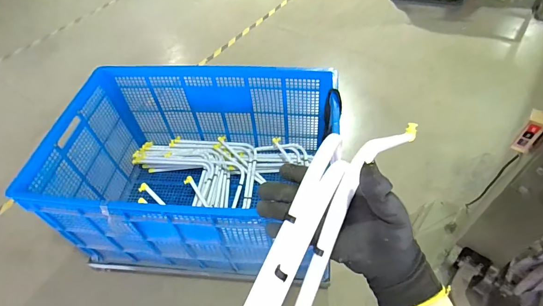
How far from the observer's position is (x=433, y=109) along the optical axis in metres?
2.265

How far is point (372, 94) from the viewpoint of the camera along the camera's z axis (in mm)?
2316

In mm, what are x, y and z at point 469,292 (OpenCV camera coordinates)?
(820, 579, 1319)

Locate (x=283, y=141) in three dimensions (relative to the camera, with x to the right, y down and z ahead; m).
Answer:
(0.063, -0.061, 1.682)

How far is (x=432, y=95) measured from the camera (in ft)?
7.377

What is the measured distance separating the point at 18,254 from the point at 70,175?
1.995ft

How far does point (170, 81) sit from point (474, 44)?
6.374 ft

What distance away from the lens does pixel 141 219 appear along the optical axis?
1053mm

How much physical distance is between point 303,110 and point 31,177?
109.6 cm

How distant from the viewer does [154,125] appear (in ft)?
5.770

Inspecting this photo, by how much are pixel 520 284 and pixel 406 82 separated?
1465 millimetres

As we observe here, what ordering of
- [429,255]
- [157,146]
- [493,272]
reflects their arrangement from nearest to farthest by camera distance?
[493,272], [429,255], [157,146]

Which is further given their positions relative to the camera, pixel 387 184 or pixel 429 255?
pixel 429 255

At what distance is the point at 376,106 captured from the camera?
232.9 centimetres

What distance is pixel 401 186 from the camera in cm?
188.6

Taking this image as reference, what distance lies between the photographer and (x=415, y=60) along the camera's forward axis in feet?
7.343

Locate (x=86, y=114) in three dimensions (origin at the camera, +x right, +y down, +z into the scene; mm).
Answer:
(-784, -162, 1396)

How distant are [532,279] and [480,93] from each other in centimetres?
143.0

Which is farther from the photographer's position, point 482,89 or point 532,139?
point 482,89

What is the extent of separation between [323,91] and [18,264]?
1621mm

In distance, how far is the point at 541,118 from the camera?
0.789 metres

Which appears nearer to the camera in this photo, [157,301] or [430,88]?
[157,301]

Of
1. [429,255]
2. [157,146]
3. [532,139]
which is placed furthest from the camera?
[157,146]
